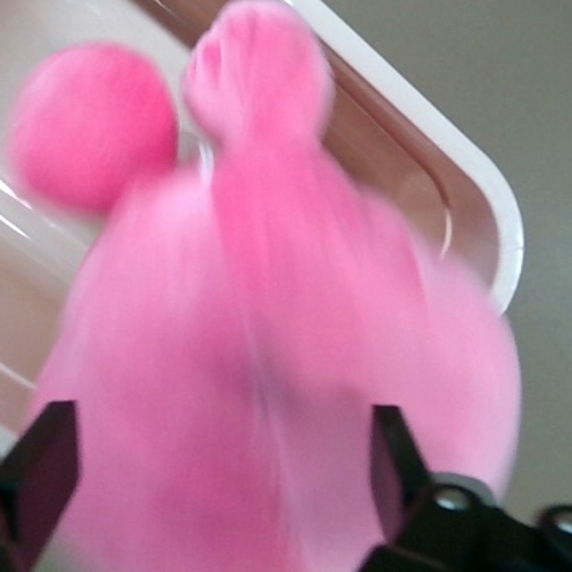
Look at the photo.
depth reading for the toy at (286, 298) (cm)	19.1
gripper-frame up/down to the toy at (286, 298) (cm)	up by 2.7
L/R of the toy at (286, 298) w.r.t. gripper	right
